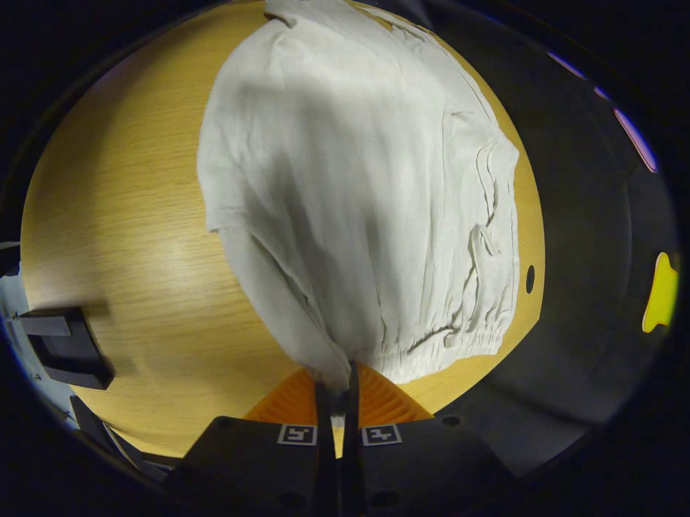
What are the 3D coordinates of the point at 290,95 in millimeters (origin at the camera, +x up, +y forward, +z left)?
(126, 116, 34)

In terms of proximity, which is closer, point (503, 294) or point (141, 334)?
point (141, 334)

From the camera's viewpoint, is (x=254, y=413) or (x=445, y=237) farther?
(x=445, y=237)

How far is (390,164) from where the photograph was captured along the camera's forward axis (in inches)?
5.98

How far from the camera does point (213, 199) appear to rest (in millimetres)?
101

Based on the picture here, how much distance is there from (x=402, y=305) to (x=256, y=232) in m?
0.11

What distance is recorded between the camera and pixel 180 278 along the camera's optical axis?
9.9 cm

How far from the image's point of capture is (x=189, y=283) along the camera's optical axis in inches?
3.96

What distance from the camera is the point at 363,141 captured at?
0.14m

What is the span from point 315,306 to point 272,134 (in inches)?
4.65

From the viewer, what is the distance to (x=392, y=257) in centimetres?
15.3

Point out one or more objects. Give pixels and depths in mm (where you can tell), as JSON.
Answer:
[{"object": "elastic waistband", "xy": [466, 337], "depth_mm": 198}, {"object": "table", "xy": [113, 215]}]

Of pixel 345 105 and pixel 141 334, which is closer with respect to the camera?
pixel 141 334

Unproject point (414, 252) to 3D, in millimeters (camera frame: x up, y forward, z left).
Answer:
(5, 162, -50)

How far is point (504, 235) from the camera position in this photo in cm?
23.5

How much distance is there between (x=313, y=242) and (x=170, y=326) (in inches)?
3.91

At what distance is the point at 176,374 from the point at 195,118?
18.1 cm

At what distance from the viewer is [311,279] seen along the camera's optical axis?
0.13 m
